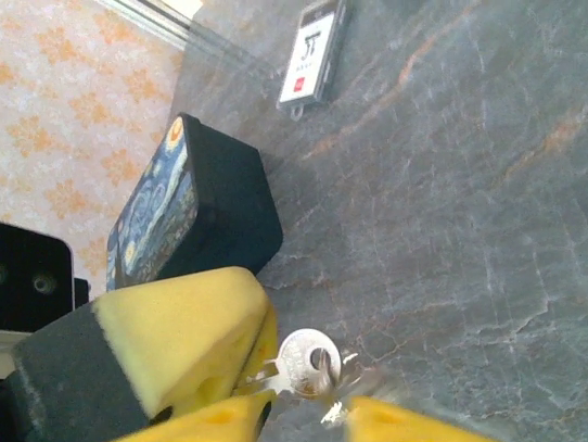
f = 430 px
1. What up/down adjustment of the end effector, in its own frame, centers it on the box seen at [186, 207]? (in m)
It's 0.025 m down in the gripper's frame.
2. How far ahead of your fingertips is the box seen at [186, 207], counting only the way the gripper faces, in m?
That'd be 0.208 m.
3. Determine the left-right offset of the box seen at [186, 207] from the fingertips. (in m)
Should be 0.081 m to the left.
